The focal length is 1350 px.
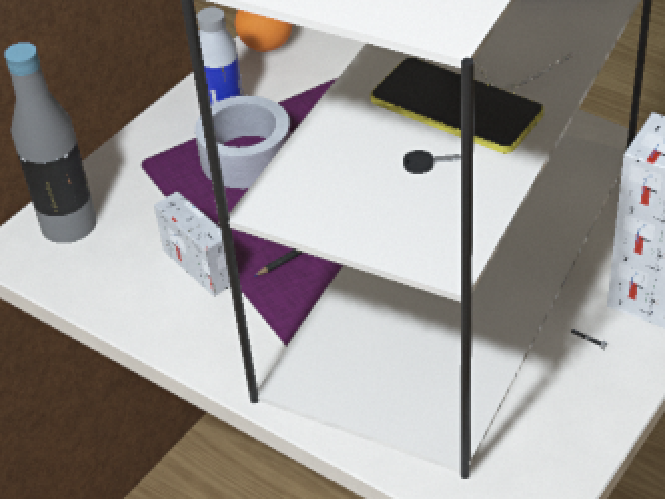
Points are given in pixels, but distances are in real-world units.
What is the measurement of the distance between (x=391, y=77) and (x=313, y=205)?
0.569 feet

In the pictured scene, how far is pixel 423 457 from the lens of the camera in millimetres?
1240

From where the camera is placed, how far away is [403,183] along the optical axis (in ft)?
3.789

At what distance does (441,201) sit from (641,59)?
395mm

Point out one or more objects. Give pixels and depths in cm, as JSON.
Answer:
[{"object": "bottle", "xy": [219, 57], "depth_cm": 153.0}, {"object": "box", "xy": [193, 241], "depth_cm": 137.0}]

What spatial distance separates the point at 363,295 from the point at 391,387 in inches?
4.87

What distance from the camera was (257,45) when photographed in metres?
1.661

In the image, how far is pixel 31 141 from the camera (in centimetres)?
137.4

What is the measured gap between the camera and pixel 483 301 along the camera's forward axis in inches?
53.73

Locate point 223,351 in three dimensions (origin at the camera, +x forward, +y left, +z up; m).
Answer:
(1.352, 0.107, -0.101)

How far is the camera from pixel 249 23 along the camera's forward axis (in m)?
1.648

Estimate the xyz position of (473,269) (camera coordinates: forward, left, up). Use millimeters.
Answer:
(1079, -113, -16)

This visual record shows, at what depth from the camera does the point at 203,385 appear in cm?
132.3

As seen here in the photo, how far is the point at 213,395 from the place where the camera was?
4.310ft
